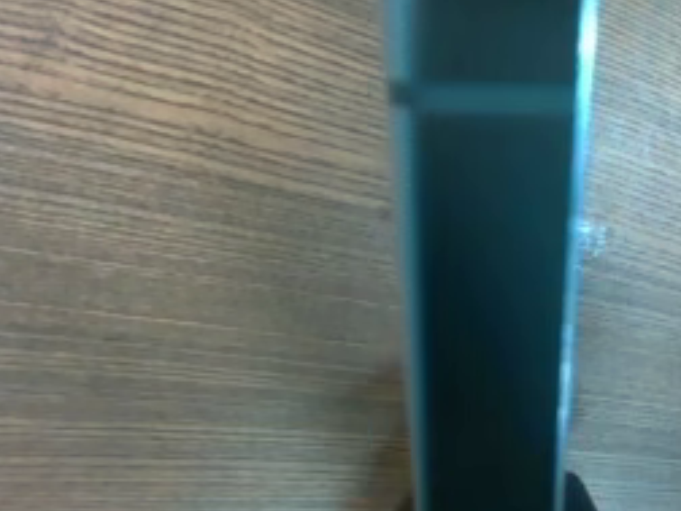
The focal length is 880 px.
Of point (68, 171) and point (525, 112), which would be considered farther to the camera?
point (68, 171)

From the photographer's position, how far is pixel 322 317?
281mm

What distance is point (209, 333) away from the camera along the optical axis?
0.886ft

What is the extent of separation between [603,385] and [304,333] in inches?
5.15

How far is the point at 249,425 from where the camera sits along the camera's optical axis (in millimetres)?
288

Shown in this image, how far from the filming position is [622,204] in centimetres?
30.3

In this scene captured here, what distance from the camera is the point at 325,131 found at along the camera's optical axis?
255 mm

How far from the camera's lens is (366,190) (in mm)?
267

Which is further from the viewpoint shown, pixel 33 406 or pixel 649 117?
pixel 649 117

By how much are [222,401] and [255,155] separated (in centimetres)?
7.9

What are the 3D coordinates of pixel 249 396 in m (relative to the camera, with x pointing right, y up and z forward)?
(-0.026, -0.043, 0.284)

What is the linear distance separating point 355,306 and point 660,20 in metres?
0.14

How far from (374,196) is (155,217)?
6.3 centimetres

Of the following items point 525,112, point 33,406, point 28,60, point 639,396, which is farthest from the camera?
point 639,396

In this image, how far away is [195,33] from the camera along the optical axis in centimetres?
23.2

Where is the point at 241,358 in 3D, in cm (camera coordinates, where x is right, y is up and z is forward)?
(-2.8, -3.1, 27.7)

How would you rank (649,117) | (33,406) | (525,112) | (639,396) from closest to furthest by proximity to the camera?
(525,112) < (33,406) < (649,117) < (639,396)

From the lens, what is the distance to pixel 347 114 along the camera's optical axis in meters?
0.26

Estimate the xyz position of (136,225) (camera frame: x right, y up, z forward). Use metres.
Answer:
(-0.053, 0.008, 0.249)

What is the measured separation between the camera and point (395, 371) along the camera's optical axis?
0.980 feet

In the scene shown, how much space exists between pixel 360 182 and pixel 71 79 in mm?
84

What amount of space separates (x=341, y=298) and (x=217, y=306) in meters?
0.04

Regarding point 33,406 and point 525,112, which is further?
point 33,406
